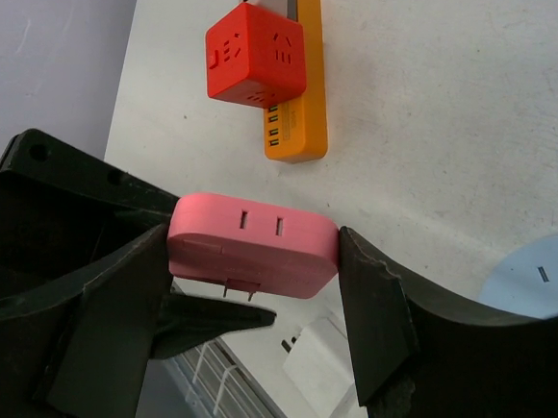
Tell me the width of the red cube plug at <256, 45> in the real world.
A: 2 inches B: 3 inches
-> B
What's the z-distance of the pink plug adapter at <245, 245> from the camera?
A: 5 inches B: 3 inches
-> A
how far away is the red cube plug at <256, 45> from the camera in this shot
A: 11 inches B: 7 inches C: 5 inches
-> A
